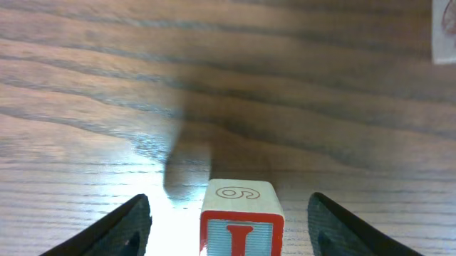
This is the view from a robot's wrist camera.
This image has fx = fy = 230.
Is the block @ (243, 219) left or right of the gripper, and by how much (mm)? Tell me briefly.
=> About 6 mm to the right, I think.
